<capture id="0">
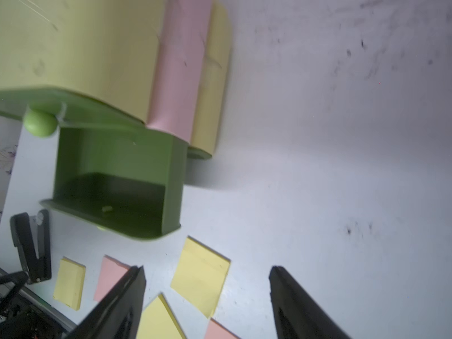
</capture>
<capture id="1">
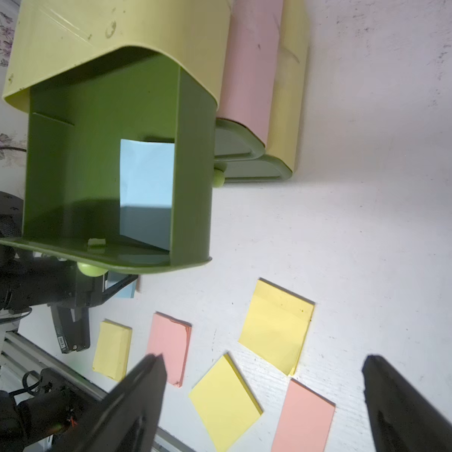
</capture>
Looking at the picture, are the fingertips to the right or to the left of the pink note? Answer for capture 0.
right
